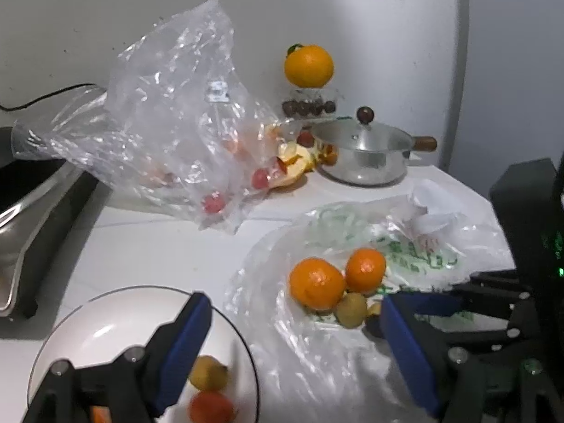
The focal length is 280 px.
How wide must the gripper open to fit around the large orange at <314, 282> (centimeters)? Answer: around 4.3 centimeters
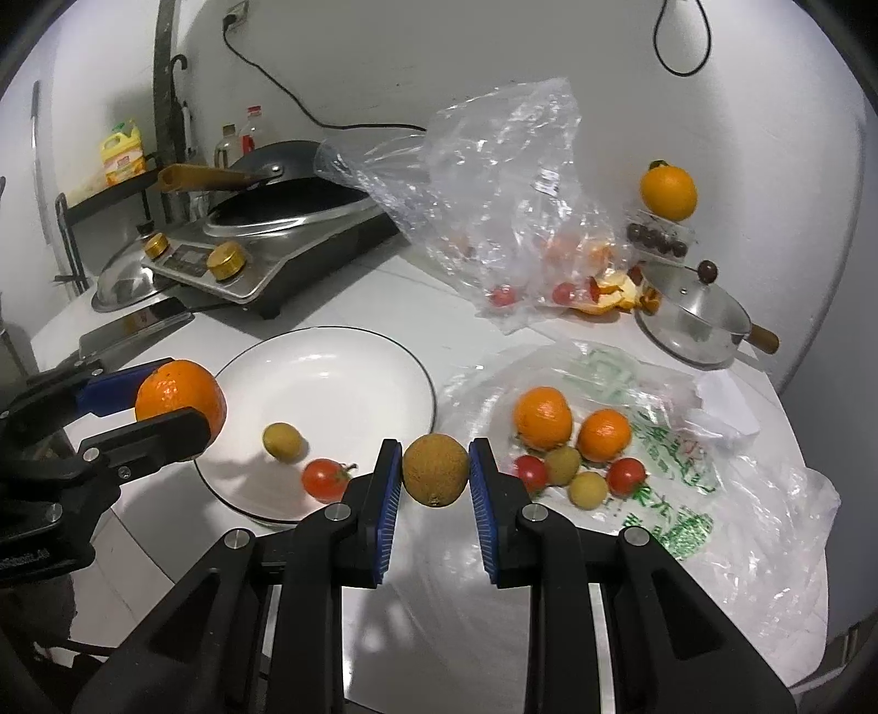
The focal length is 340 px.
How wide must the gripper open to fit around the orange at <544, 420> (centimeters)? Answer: around 3.8 centimeters
